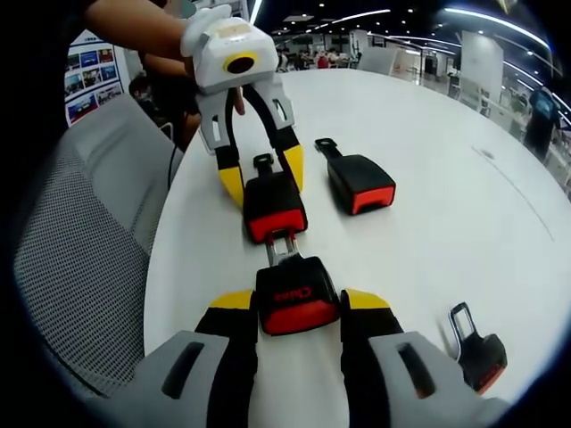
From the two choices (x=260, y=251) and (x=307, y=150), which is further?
(x=307, y=150)

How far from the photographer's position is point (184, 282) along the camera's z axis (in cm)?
14.3

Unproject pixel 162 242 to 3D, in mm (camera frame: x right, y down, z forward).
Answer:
(-150, 37, 181)

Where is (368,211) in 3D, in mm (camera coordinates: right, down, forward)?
(75, 1, 176)

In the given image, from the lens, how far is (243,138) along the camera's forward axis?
13.53 inches

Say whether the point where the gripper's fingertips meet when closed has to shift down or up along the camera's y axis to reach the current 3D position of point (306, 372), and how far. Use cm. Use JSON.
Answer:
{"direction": "down", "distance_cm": 4.2}

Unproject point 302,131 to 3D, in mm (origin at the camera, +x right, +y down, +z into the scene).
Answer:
(21, -146, 328)

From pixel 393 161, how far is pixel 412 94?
0.654 m

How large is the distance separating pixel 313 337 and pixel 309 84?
91.7cm

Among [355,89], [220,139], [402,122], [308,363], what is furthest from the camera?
[355,89]

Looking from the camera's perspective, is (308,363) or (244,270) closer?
(308,363)

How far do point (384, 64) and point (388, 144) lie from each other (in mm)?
1359

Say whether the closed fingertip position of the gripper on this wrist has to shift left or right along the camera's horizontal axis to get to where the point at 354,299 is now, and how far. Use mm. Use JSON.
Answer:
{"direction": "right", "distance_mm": 31}

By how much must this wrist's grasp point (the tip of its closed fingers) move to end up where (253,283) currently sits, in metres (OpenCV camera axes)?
(-0.034, -0.004, 0.014)

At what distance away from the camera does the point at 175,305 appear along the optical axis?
127mm

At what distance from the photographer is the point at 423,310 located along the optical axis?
10.0 cm

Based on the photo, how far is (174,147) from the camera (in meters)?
0.323

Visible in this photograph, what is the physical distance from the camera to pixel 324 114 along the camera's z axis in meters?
0.391

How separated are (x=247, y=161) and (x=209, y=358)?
0.264 m

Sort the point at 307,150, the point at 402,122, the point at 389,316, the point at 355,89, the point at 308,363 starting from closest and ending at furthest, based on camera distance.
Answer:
the point at 389,316
the point at 308,363
the point at 307,150
the point at 402,122
the point at 355,89

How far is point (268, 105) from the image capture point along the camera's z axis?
168mm

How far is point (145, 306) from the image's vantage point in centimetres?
12.4

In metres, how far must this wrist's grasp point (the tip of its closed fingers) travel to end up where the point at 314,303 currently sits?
0.027

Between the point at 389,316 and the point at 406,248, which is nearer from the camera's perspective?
the point at 389,316

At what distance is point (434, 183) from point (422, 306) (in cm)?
16.6

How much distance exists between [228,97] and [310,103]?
1.255 ft

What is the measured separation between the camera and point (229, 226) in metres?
0.185
